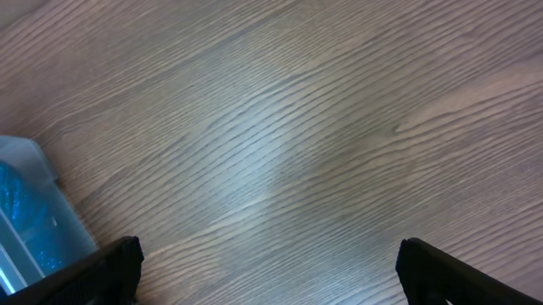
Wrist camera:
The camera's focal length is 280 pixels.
Q1. Must the jaws be moved left so they line up with the sparkly blue garment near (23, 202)?
A1. Yes

Q2. Approach-axis distance from fingertips to the sparkly blue garment, please. Report lengths in centimeters. Roughly is fine. Leave out the unit.
A2. 19

